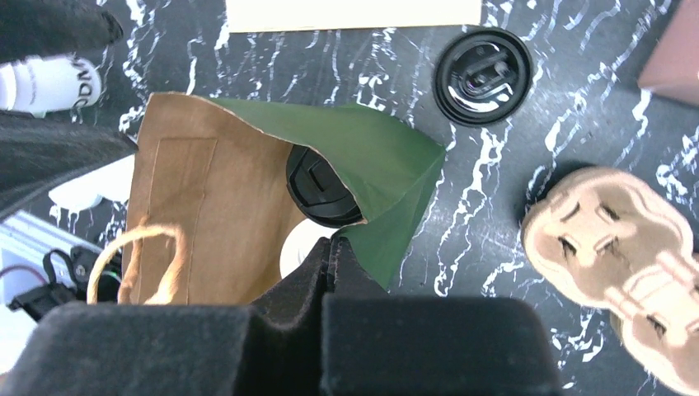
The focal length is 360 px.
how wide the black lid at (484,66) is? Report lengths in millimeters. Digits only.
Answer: 84
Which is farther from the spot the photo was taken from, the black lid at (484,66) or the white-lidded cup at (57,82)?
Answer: white-lidded cup
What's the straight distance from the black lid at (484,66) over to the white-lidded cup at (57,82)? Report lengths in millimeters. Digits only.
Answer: 478
